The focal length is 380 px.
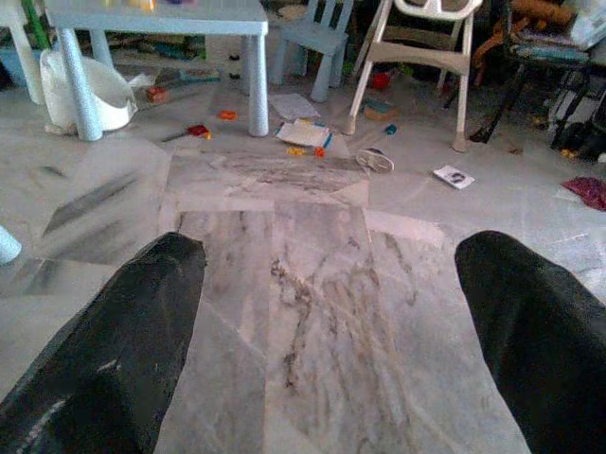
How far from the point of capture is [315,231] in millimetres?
1209

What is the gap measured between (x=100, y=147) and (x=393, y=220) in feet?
3.621

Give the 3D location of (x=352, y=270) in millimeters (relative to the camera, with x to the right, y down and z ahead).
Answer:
(139, 131, 1107)

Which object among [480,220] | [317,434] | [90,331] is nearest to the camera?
[90,331]

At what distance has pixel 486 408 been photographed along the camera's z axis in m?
0.874

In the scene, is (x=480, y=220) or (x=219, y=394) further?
(x=480, y=220)

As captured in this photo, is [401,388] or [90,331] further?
[401,388]

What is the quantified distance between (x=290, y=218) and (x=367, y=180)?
0.385 meters

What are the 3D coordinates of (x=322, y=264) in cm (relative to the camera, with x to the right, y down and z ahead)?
(5.1, 11.2, 111.1)

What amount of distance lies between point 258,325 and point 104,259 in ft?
1.527

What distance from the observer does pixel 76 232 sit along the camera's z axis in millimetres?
1093

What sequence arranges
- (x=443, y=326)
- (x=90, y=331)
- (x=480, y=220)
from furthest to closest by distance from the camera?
(x=480, y=220) → (x=443, y=326) → (x=90, y=331)

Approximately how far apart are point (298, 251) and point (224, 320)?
30.9cm

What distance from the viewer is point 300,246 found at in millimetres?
1152

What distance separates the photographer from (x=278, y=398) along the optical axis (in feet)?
2.692

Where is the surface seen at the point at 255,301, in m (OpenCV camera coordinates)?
(-0.128, 0.196, 0.991)

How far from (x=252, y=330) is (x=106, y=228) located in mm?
550

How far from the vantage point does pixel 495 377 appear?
0.084 meters

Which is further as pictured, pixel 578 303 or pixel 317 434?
pixel 317 434

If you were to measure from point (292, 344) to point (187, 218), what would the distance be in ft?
1.742

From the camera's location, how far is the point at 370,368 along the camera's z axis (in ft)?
2.941

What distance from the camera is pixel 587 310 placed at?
2.50 inches

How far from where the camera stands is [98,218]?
3.756 ft
